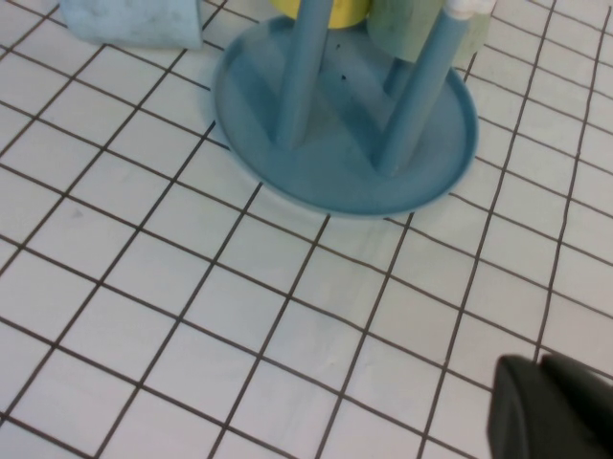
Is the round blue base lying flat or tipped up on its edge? Lying flat
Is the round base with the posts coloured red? No, the round base is blue.
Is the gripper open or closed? Can't tell from this view
Where along the depth axis is pixel (227, 128), counting from the camera in mm? Digits only. 388
In terms of distance to the camera, which is greater: the stand at pixel (287, 173) or pixel (174, 373)? stand at pixel (287, 173)
When you look at this photo, can you tell me which of the two, pixel (316, 172) or pixel (167, 400), is positioned farther away from the camera that took it? pixel (316, 172)
